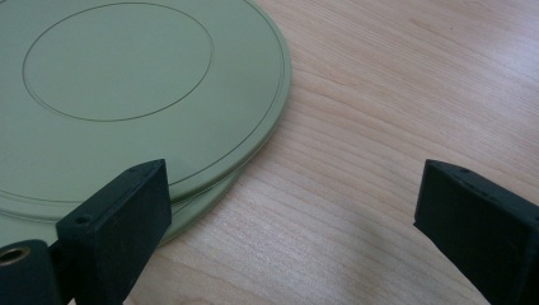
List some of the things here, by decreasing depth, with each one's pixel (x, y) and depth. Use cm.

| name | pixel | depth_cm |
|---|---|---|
| green round plate | [90, 92] | 11.9 |
| green round plate | [184, 212] | 10.5 |

